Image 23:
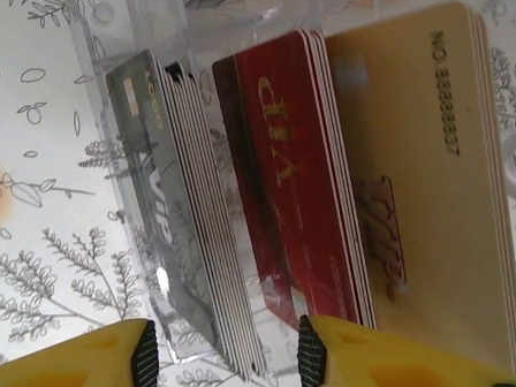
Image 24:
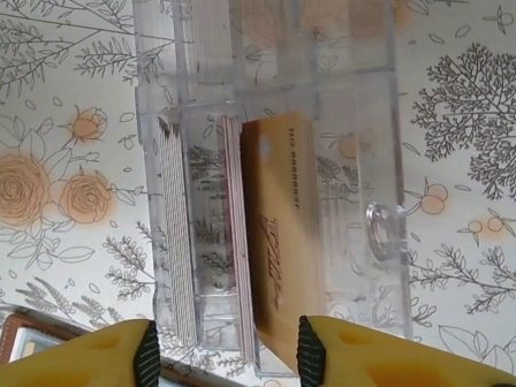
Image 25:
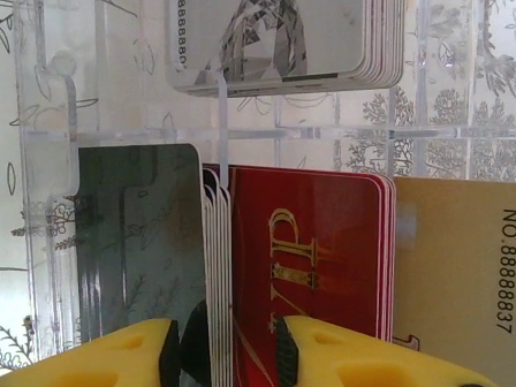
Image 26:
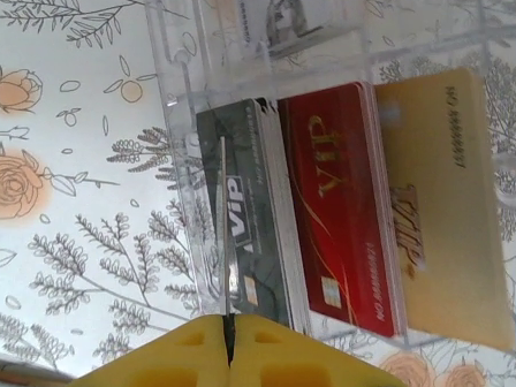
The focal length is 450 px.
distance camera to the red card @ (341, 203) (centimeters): 15.8
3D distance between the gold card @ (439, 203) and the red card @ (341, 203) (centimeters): 3.1
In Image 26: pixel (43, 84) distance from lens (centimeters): 17.8
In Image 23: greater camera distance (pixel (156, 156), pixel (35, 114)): pixel (35, 114)
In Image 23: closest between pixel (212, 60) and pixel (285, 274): pixel (285, 274)
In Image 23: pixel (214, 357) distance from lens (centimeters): 18.6
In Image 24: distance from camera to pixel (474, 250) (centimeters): 22.7
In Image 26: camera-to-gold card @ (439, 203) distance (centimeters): 14.6
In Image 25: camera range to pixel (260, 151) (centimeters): 16.3
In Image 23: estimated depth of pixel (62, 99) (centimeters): 15.2
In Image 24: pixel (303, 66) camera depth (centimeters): 22.2
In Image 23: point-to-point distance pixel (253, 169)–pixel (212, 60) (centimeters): 5.3
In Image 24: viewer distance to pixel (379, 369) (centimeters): 7.4
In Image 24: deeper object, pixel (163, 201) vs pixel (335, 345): pixel (163, 201)
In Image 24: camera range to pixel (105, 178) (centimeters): 23.3
